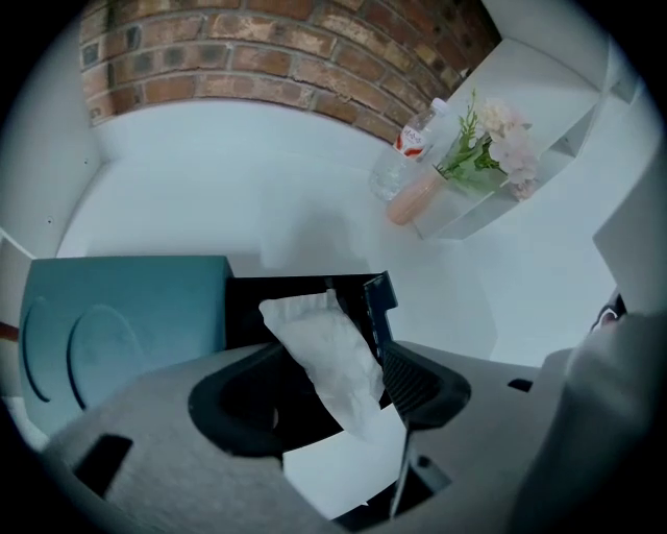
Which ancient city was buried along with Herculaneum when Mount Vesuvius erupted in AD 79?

Pompeii

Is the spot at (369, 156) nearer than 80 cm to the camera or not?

yes

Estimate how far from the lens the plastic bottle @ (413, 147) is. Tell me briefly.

That's 22.3 cm.

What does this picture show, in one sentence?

A wide-angle view from a gripper shows its jaws around something white and crumpled beside a teal case, with a bottle and a vase of flowers on a white surface near a brick-patterned wall.

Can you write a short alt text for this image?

A gripper works at a teal and black container on a white surface, with flowers and a bottle nearby.

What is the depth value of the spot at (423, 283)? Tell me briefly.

I'd say 29.2 cm.

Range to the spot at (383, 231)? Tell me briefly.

That's 29.0 cm.

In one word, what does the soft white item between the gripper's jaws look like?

Tissue

